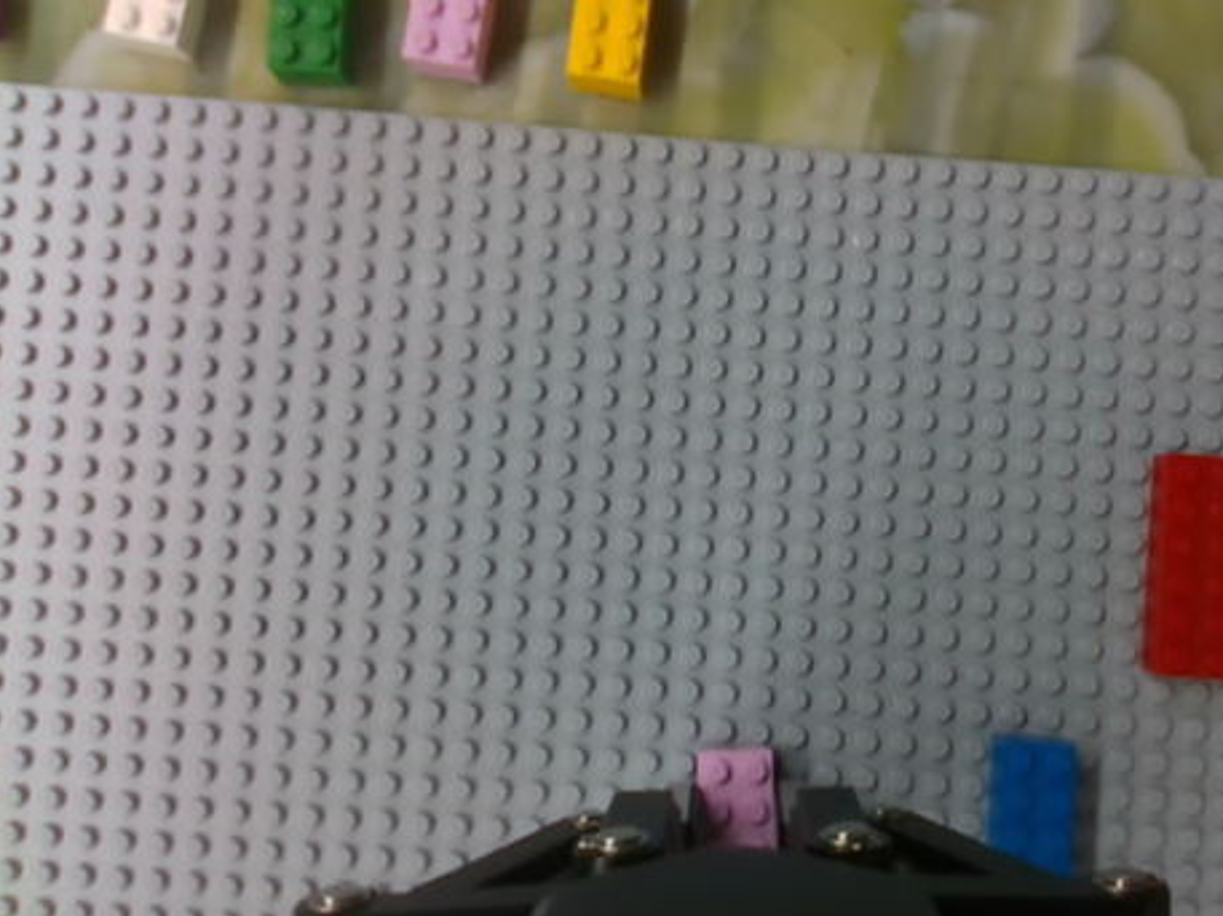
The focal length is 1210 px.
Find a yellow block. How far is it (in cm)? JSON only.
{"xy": [622, 52], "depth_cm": 26.0}
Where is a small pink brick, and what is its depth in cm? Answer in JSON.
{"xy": [456, 52], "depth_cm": 25.9}
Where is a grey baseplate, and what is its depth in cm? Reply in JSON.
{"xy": [491, 464], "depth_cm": 26.4}
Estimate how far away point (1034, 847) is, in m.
0.251
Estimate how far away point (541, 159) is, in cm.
26.8
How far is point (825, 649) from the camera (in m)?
0.263
